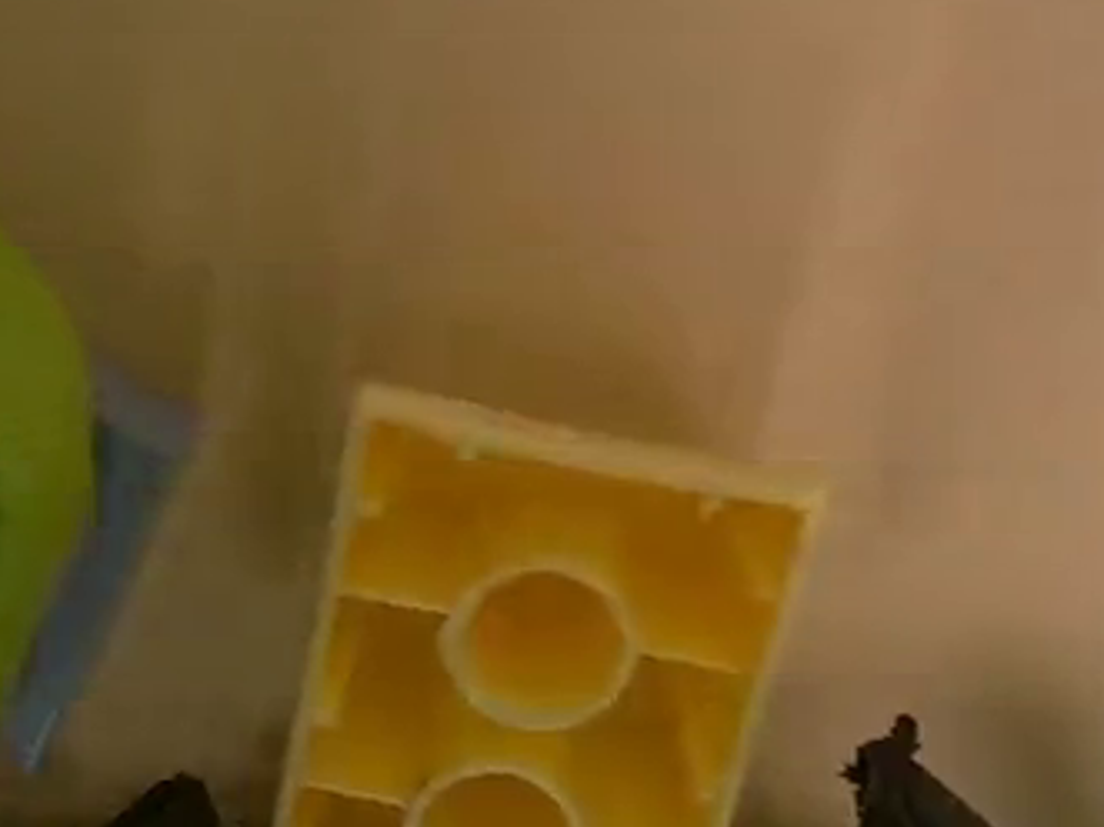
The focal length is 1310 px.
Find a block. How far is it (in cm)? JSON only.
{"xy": [558, 605], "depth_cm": 9.3}
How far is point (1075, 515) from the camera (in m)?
0.11
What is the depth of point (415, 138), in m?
0.10
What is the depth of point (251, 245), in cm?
10.6
